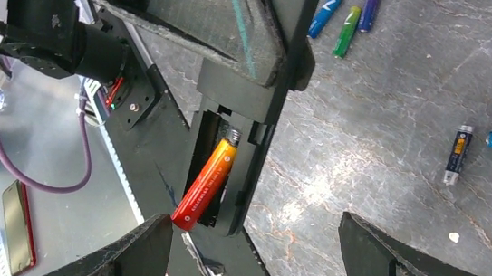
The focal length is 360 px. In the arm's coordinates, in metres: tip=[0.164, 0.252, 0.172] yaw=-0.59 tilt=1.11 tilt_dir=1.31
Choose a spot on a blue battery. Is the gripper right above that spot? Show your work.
Blue battery: at (324, 14)
Spot straight below the gripper: (366, 218)
Offset right in the picture ≈ -0.024 m
Offset up in the picture ≈ 0.179 m
Picture right, in the arm's axes = (cos(yaw), sin(yaw)) = (cos(-0.59), sin(-0.59)) = (0.831, -0.556)
Picture up, in the arm's axes = (-sin(yaw), cos(yaw)) = (0.556, 0.831)
Move = offset right · picture right + offset up · picture up = -0.024 · (0.831, -0.556) + 0.179 · (0.556, 0.831) = (0.080, 0.162) m
Goal = tip + move = (0.164, 0.252) + (0.080, 0.162) = (0.244, 0.414) m
Length of the move = √(0.080² + 0.162²) = 0.181 m
Lined up (within 0.02 m)? 0.181 ≥ 0.02, so no
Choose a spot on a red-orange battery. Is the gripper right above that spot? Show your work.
Red-orange battery: at (216, 171)
Spot straight below the gripper: (366, 218)
Offset right in the picture ≈ -0.011 m
Offset up in the picture ≈ 0.020 m
Picture right, in the arm's axes = (cos(yaw), sin(yaw)) = (cos(-0.59), sin(-0.59)) = (0.831, -0.556)
Picture up, in the arm's axes = (-sin(yaw), cos(yaw)) = (0.556, 0.831)
Move = offset right · picture right + offset up · picture up = -0.011 · (0.831, -0.556) + 0.020 · (0.556, 0.831) = (0.002, 0.023) m
Goal = tip + move = (0.164, 0.252) + (0.002, 0.023) = (0.166, 0.275) m
Length of the move = √(0.002² + 0.023²) = 0.023 m
Lined up (within 0.02 m)? 0.023 ≥ 0.02, so no
